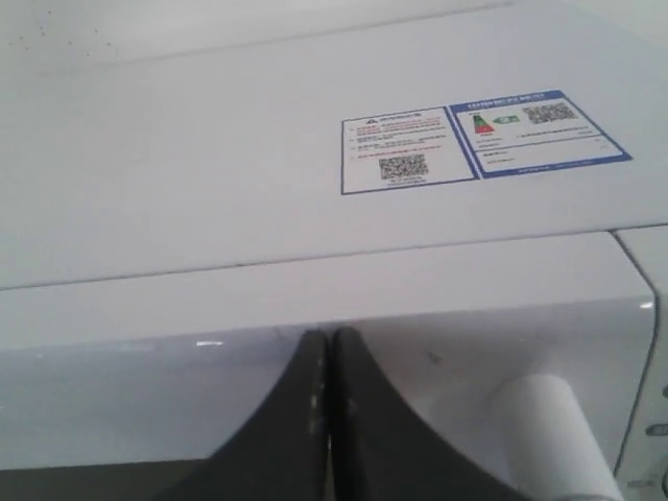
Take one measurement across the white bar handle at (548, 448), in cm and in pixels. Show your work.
Actual size: about 2.0 cm
Endpoints: (508, 468), (591, 429)
Size in pixels = sqrt((591 - 508)^2 + (468 - 429)^2) = 92 px
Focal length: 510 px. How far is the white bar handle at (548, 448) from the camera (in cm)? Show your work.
Distance from the camera = focal length * actual size / size in pixels = 510 * 2.0 / 92 = 11.1 cm
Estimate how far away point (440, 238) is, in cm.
14.2
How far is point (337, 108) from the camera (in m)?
0.239
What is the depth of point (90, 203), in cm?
19.2
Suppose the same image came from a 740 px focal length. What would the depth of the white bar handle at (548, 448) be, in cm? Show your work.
Distance from the camera = focal length * actual size / size in pixels = 740 * 2.0 / 92 = 16.1 cm
